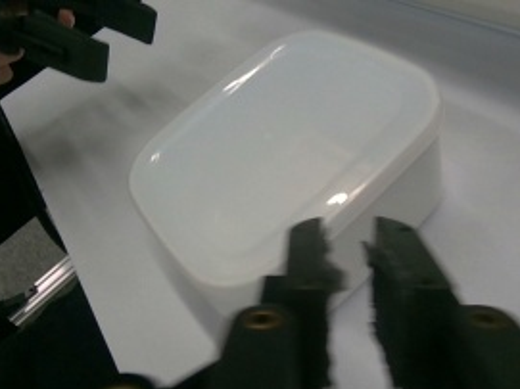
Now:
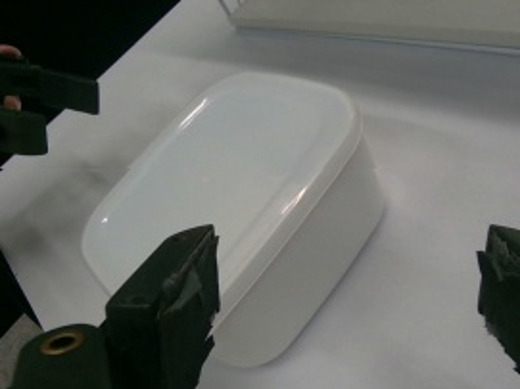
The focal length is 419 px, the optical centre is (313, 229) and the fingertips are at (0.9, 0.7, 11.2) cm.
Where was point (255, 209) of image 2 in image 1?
[320, 182]
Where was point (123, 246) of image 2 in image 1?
[176, 186]
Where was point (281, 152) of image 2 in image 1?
[353, 127]
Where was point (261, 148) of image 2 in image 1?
[332, 119]
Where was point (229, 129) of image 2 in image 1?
[298, 90]
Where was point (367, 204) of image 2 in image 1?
[428, 191]
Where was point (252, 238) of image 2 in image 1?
[316, 211]
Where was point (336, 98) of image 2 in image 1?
[422, 83]
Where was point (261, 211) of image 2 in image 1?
[327, 185]
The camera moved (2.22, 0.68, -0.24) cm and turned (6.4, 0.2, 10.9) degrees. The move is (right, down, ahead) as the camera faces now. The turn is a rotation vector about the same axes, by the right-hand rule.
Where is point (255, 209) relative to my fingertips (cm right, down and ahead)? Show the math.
Same point in image 1: (320, 182)
Lens distortion: small
With the camera's turn undone = (320, 182) rotated by (-6.4, -0.2, -10.9) degrees = (314, 228)
Shift in x = 314 - 255 = 59 px
Pixels from centre = 314 - 313 = 1 px
Depth = (focal length * move right - pixels from centre * move ahead) / shift = (419 * 2.22 - 1 * (-0.24)) / 59 = (930.18 - (-0.24)) / 59 = 930.42 / 59 = 15.8 cm
Right of the camera = (x - centre x) * depth / focal length = (255 - 313) * 15.8 / 419 = -2.2 cm
Down from the camera = (y - centre y) * depth / focal length = (209 - 229) * 15.8 / 419 = -0.8 cm
From the fingertips = (right, down, depth) - fingertips = (-2.2, -0.8, 15.8) - (0.9, 0.7, 11.2) = (-3.1, -1.5, 4.6) cm
Between the fingers? no
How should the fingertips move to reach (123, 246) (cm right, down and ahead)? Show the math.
Same point in image 1: (176, 186)
Lens distortion: small
With the camera's turn undone = (176, 186) rotated by (-6.4, -0.2, -10.9) degrees = (173, 259)
Shift in x = 173 - 123 = 50 px
Pixels from centre = 173 - 313 = -140 px
Depth = (focal length * move right - pixels from centre * move ahead) / shift = (419 * 2.22 - (-140) * (-0.24)) / 50 = (930.18 - 33.6) / 50 = 896.58 / 50 = 17.9 cm
Right of the camera = (x - centre x) * depth / focal length = (123 - 313) * 17.9 / 419 = -8.1 cm
Down from the camera = (y - centre y) * depth / focal length = (246 - 229) * 17.9 / 419 = 0.7 cm
From the fingertips = (right, down, depth) - fingertips = (-8.1, 0.7, 17.9) - (0.9, 0.7, 11.2) = (-9.0, 0.0, 6.7) cm
Between the fingers? no
